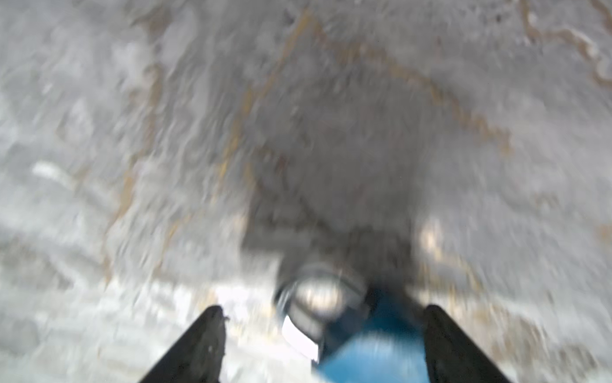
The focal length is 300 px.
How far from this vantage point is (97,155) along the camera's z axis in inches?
4.03

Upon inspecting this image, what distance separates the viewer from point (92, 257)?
118mm

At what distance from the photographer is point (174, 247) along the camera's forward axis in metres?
0.113

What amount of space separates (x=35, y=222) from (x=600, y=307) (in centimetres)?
20.5

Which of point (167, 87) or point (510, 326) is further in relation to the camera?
point (510, 326)

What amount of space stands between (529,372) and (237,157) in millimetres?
136

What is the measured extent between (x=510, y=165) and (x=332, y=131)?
58mm

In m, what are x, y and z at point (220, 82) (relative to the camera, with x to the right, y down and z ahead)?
(-0.026, -0.032, 0.089)

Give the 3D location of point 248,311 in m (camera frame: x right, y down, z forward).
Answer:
(-0.022, 0.042, 0.121)

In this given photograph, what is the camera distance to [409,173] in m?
0.094

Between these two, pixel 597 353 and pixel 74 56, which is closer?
pixel 74 56

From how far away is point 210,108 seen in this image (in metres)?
0.092

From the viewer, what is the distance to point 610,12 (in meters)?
0.071

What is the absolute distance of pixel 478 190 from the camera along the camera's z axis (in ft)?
0.307

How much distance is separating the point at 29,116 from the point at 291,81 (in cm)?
8.6

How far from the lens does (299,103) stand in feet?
0.292

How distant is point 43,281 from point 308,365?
107 mm

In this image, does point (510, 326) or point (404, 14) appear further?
point (510, 326)

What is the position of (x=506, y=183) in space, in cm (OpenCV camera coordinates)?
(6.5, -0.3, 9.2)

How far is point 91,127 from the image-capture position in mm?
99
